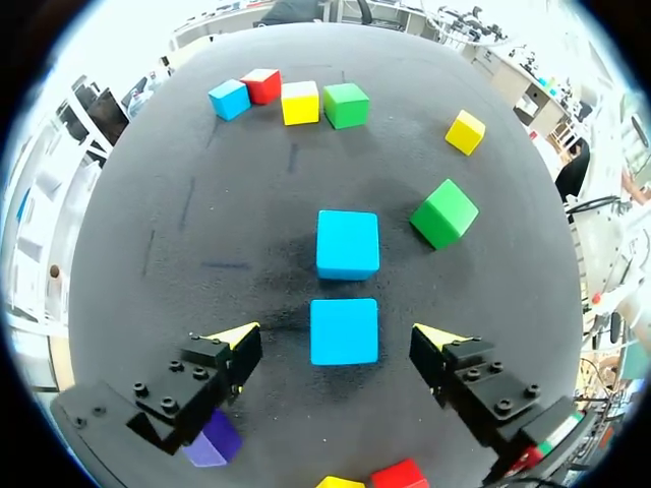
Operator: Would you say the surface at (399, 391) or the surface at (366, 65) is farther from the camera?
[a] the surface at (366, 65)
[b] the surface at (399, 391)
Robot: [a] the surface at (366, 65)
Operator: Tell me the distance between the surface at (317, 133) and the surface at (388, 264).
[a] 0.056 m
[b] 0.122 m
Robot: [b] 0.122 m
Operator: In terms of distance to the camera, which is greater: the surface at (388, 264) or the surface at (354, 318)?
[a] the surface at (354, 318)
[b] the surface at (388, 264)
Robot: [b] the surface at (388, 264)
Operator: how far away is the surface at (317, 133) from the camera in this shot
[a] 0.078 m
[b] 0.113 m
[c] 0.236 m
[d] 0.163 m
Robot: [d] 0.163 m
Operator: How far is the surface at (261, 383) from where the picture was taken?
[a] 0.104 m
[b] 0.051 m
Robot: [a] 0.104 m
Operator: How far into the scene is the surface at (457, 224), counting from the camera?
[a] 0.063 m
[b] 0.194 m
[c] 0.111 m
Robot: [c] 0.111 m
